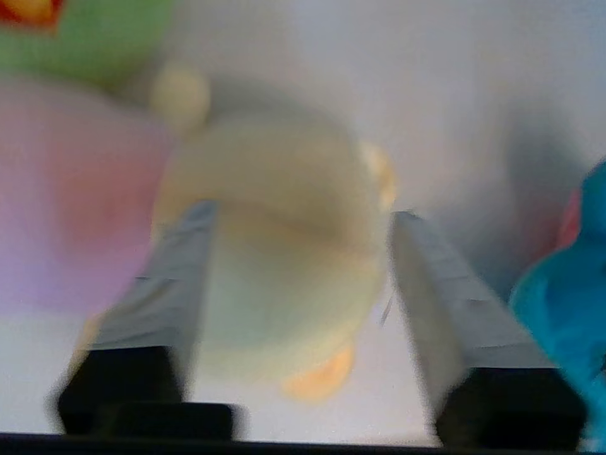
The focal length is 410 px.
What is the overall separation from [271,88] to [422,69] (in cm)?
11.6

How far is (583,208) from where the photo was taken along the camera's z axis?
0.24 m

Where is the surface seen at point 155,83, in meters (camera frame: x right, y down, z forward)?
(-0.082, -0.081, 0.224)

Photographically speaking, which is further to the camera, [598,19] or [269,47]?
[598,19]

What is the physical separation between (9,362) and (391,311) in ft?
0.66

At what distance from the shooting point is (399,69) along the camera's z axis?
0.29 m

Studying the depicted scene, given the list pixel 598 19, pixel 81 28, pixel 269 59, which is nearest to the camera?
pixel 81 28

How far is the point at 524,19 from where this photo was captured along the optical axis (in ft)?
1.11

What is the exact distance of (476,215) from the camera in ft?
0.95

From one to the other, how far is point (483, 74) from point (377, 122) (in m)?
0.10

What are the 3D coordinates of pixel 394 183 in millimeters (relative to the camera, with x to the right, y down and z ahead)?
(57, -28, 268)

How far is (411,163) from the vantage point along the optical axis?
27.7 cm

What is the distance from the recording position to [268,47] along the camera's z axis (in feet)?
0.82

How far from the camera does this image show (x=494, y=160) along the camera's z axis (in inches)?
11.98

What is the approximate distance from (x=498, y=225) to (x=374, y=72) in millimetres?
134

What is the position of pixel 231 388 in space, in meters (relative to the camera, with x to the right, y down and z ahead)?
(-0.038, 0.084, 0.211)

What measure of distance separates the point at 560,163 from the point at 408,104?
13.8cm

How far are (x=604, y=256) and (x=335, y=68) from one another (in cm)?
17.8

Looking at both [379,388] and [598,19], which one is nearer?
[379,388]

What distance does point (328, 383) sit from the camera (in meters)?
0.23

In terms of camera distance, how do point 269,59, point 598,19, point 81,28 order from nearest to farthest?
point 81,28
point 269,59
point 598,19

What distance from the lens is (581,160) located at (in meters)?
0.34

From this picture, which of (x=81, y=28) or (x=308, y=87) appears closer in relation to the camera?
(x=81, y=28)
